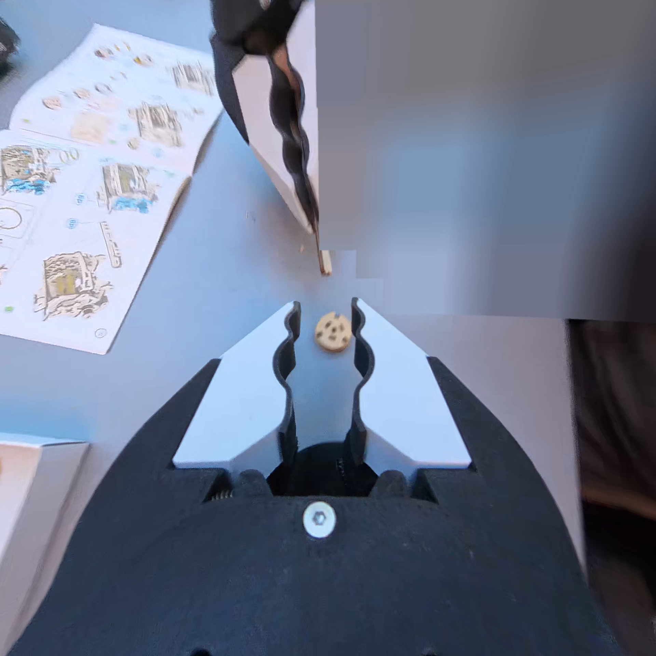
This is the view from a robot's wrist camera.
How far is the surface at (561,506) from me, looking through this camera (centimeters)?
17.9 centimeters.

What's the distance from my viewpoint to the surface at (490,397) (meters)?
0.198 meters.

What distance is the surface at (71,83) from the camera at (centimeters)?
23.6 centimeters.

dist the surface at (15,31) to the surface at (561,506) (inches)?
23.2 inches.

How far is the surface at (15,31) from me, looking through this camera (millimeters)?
253 millimeters.

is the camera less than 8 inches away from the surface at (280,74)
Yes.

